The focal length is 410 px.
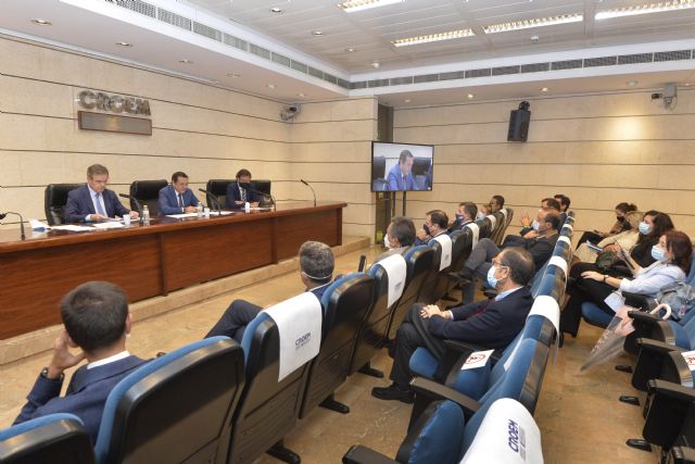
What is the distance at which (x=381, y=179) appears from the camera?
305 inches

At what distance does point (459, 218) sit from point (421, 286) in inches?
97.2

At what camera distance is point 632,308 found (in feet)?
9.93

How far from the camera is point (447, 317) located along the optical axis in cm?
242

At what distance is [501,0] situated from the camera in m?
4.59

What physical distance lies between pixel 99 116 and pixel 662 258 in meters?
6.52

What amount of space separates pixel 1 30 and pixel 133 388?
5.52 metres

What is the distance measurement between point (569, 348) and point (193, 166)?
19.9ft

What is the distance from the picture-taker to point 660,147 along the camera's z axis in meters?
7.02

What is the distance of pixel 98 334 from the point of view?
1281 mm

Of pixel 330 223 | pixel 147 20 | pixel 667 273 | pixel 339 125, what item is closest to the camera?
pixel 667 273

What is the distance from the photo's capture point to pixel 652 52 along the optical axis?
5785mm

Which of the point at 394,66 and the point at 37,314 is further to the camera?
the point at 394,66

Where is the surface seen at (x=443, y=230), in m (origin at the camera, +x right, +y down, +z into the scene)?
(0.93, -0.01, 3.91)

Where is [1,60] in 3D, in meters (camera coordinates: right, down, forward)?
(-3.91, -1.94, 4.59)

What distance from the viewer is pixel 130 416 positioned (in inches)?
38.9

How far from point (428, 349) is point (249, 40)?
4.99 metres

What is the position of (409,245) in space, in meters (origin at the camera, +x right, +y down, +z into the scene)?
(0.54, 0.11, 3.52)

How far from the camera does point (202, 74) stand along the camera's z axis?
6.48m

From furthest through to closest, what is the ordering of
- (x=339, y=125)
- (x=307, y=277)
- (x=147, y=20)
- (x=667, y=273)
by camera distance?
1. (x=339, y=125)
2. (x=147, y=20)
3. (x=667, y=273)
4. (x=307, y=277)

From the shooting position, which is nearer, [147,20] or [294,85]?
[147,20]

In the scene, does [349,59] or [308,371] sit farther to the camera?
[349,59]

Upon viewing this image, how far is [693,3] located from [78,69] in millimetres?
7443
